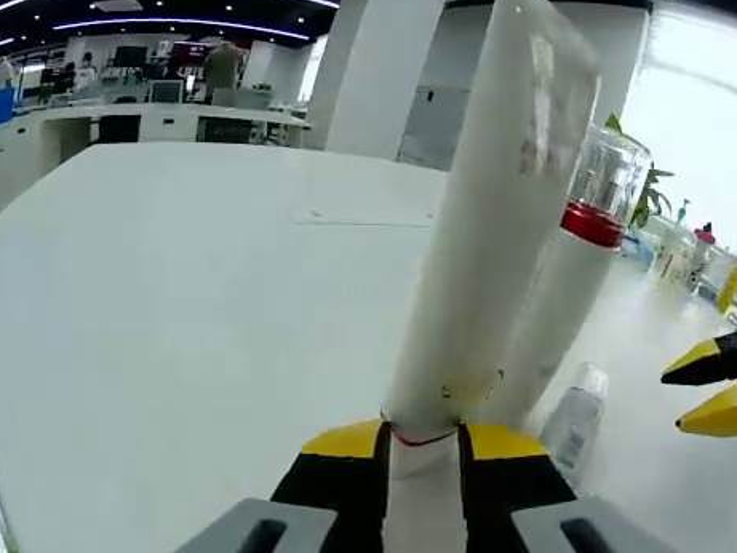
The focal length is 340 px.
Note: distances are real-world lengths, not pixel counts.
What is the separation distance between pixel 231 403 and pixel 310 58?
234.54 inches

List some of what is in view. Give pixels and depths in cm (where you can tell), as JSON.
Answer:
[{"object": "tall white tube", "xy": [493, 198], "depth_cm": 7.5}, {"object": "white bottle", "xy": [571, 278], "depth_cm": 12.0}, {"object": "small clear bottle", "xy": [577, 422]}, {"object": "white table", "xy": [181, 294], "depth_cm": 22.4}]

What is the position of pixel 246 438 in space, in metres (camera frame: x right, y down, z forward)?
(-0.060, 0.076, 0.140)

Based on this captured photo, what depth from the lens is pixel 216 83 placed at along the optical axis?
271.2 cm

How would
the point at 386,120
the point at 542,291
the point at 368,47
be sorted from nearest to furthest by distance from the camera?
the point at 542,291
the point at 368,47
the point at 386,120

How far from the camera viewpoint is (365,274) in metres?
0.317

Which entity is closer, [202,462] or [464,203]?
[464,203]

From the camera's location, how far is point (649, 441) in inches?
6.24

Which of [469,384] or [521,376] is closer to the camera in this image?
[469,384]

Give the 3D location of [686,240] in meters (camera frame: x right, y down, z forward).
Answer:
(0.723, -0.079, 0.514)

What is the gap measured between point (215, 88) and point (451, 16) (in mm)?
2538

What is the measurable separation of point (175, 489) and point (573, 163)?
0.612 ft

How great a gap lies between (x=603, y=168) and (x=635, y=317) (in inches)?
15.08

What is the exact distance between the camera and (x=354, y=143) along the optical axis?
2.519 metres

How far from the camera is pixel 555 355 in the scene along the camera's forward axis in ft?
0.455

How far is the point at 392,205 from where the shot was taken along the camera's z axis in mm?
563

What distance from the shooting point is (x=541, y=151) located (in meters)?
0.070

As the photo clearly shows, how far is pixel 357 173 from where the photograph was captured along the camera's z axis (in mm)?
757
